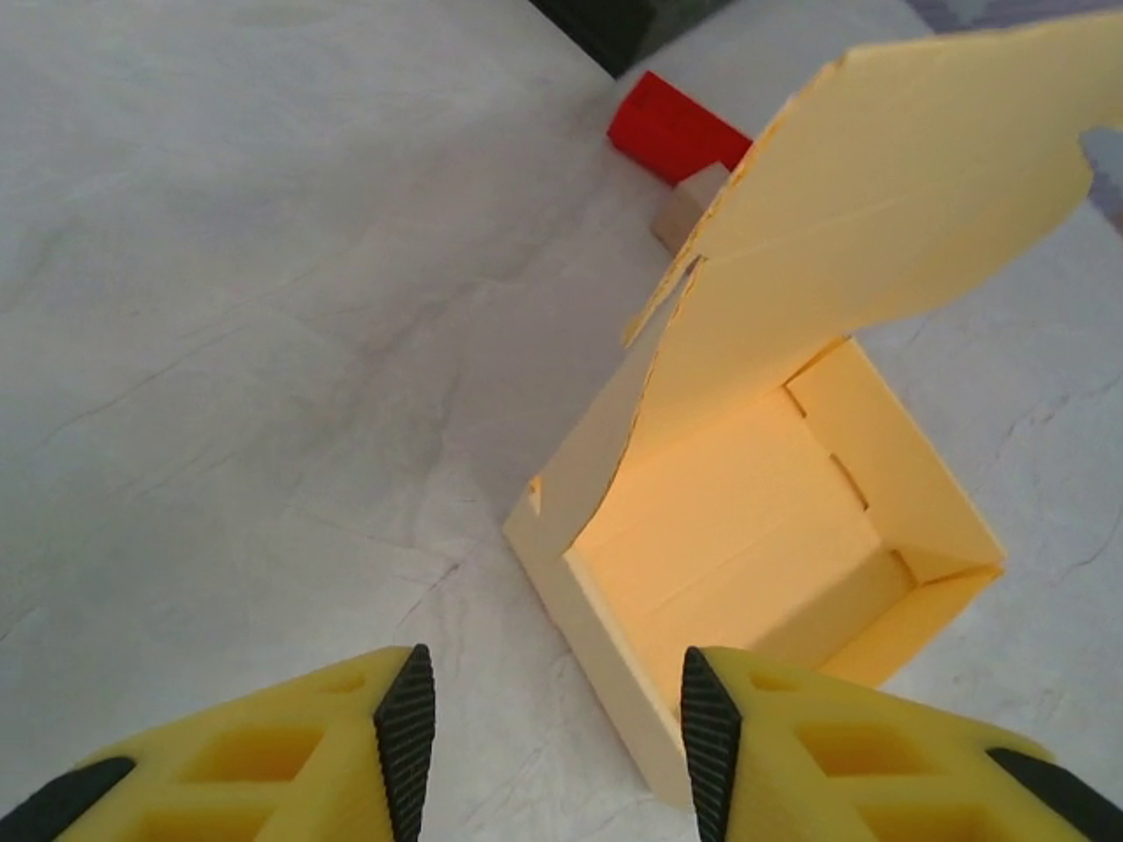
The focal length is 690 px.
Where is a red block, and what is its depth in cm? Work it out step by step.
Location: (660, 127)
Endpoints: (624, 103), (711, 162)
Size in the image = √((711 - 624)² + (162 - 103)²) = 105 px
Real size ≈ 4.7 cm
Depth = focal length × real size / size in the image = 690 × 4.7 / 105 = 30.9 cm
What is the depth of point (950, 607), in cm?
24.7
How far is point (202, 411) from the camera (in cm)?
22.2
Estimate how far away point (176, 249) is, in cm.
24.0
